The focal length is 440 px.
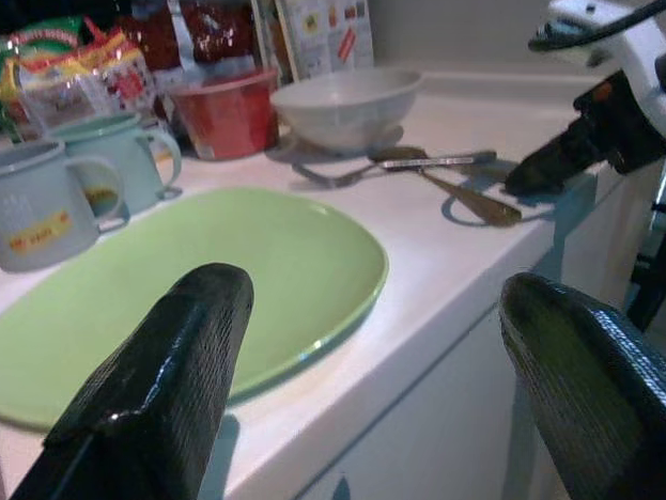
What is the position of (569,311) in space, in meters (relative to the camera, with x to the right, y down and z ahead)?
(0.042, 0.011, 0.075)

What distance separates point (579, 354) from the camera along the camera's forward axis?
0.070 meters

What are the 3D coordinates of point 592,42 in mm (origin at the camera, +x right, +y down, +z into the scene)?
(143, -115, 236)

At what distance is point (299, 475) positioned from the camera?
0.610 feet

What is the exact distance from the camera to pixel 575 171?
11.51 inches

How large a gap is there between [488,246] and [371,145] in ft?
0.659

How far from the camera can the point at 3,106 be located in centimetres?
45.1

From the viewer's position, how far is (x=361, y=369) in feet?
0.666

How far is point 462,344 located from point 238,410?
164 mm

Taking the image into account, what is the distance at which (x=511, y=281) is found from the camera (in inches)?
3.83

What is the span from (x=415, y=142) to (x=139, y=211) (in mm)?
282

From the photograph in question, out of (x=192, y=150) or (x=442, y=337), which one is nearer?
(x=442, y=337)

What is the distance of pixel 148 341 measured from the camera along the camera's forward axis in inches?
2.63

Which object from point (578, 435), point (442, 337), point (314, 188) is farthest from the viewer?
point (314, 188)

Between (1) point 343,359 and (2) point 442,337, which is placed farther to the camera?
(2) point 442,337

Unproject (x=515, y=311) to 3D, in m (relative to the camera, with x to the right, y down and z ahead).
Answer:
(0.039, 0.013, 0.093)

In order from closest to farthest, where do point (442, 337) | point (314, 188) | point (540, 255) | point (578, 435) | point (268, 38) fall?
1. point (578, 435)
2. point (442, 337)
3. point (540, 255)
4. point (314, 188)
5. point (268, 38)

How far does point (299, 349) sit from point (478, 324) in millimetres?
147

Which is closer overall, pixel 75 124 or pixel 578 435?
pixel 578 435

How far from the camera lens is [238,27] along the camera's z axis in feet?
1.793

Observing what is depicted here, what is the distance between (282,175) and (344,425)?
28.4cm

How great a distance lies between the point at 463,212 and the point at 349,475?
192 millimetres

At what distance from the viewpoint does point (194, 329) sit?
0.070 metres
